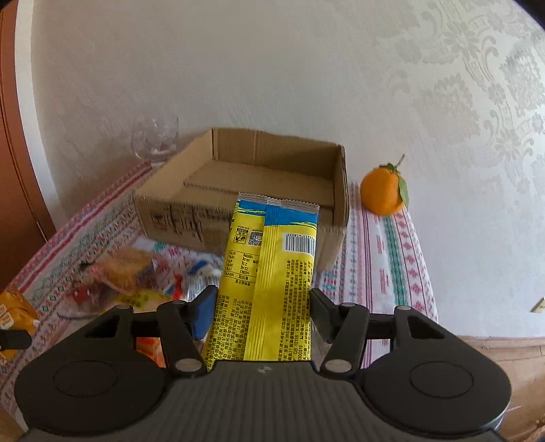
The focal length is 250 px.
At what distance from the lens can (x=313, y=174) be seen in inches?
18.17

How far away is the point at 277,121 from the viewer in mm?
445

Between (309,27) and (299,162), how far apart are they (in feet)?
0.842

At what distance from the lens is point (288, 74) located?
0.384 m

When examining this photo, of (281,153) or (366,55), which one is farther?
(281,153)

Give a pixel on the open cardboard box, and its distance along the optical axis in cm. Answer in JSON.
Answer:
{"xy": [259, 184], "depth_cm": 42.5}

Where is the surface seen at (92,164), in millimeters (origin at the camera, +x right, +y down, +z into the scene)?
(-514, -208, 613)

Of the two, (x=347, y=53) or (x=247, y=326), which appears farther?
(x=347, y=53)

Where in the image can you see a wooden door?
[14,153]

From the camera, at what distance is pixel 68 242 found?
0.993ft

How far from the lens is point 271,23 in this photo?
12.92 inches

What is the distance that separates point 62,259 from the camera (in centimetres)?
27.7

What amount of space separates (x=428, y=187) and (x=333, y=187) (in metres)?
0.219

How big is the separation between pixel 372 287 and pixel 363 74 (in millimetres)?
349

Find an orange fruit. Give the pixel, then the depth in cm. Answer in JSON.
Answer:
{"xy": [383, 190], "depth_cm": 37.0}

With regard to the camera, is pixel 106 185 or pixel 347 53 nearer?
pixel 347 53

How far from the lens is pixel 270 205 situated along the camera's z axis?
17.4 centimetres

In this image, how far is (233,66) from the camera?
394 millimetres

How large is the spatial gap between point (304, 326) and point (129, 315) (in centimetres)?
8.3

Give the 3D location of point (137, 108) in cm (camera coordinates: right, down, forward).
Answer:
(-29.2, -28.8, 48.1)
